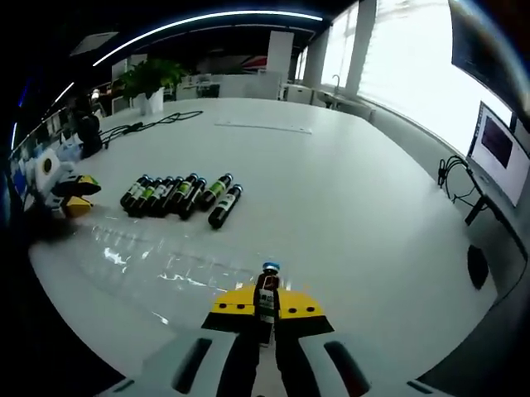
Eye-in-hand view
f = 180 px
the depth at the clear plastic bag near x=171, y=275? Relative to the camera, the clear plastic bag near x=171, y=275 sits at a depth of 139 millimeters.
